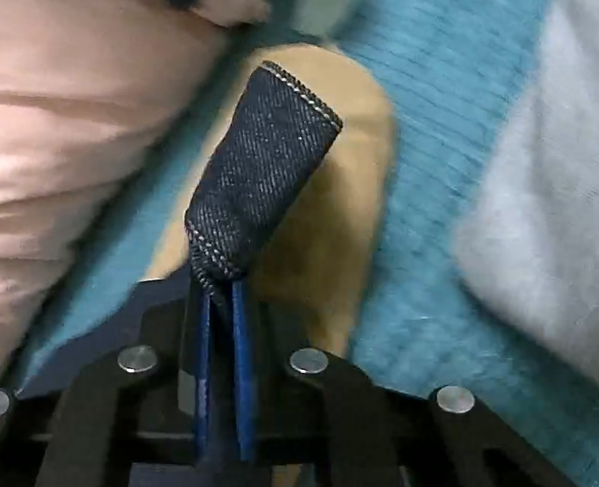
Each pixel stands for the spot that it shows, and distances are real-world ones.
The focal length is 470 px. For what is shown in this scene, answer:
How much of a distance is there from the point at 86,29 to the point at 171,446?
287 millimetres

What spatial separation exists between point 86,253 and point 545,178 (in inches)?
14.33

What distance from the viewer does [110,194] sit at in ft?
1.200

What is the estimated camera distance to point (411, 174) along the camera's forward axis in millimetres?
218

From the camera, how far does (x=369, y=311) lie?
20.7 cm

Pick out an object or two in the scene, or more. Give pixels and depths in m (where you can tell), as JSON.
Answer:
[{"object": "teal bedspread", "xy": [436, 266], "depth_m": 0.193}, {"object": "sleeve cuff", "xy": [264, 158]}]

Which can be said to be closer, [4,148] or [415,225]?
[415,225]

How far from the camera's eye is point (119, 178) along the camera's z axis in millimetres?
357

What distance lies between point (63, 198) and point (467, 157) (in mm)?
281

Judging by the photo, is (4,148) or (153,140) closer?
(4,148)

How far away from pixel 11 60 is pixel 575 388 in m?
0.362

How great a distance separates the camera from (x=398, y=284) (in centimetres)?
20.3

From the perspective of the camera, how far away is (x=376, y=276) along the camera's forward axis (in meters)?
0.212

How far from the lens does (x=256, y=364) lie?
83 millimetres

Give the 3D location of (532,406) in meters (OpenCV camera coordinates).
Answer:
(0.084, 0.061, 0.147)

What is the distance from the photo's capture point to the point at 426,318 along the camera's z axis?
18.8 centimetres

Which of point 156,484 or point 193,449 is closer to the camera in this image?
point 193,449

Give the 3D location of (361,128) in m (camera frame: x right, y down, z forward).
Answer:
(0.027, -0.047, 0.193)
